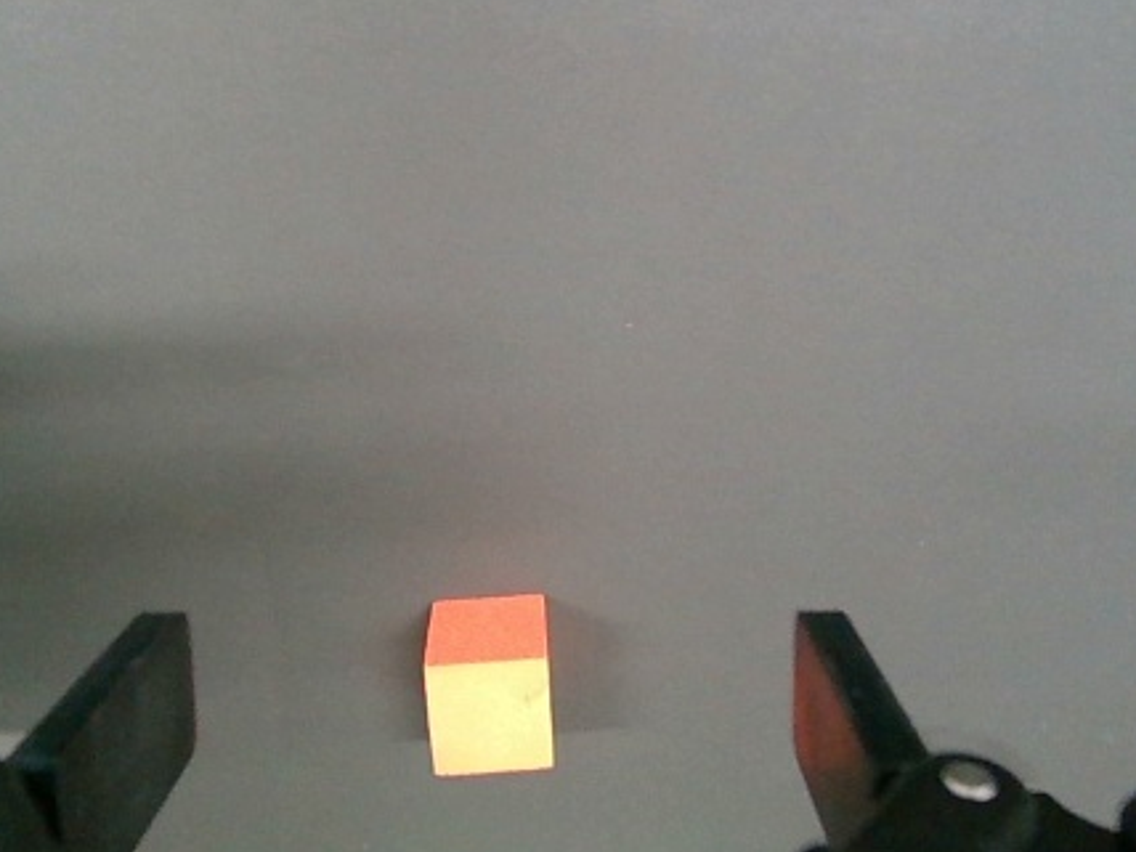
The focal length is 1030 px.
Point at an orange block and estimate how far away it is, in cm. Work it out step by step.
Pixel: (489, 654)
Edges: (482, 597), (492, 772)
Apparent span = √((492 - 482)² + (772 - 597)²) = 175 px
Physical span ≈ 8.5 cm
Distance = focal length · physical span / apparent span = 1030 · 8.5 / 175 = 50.0 cm
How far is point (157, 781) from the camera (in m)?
0.138
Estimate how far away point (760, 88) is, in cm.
49.9
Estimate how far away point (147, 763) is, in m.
0.137
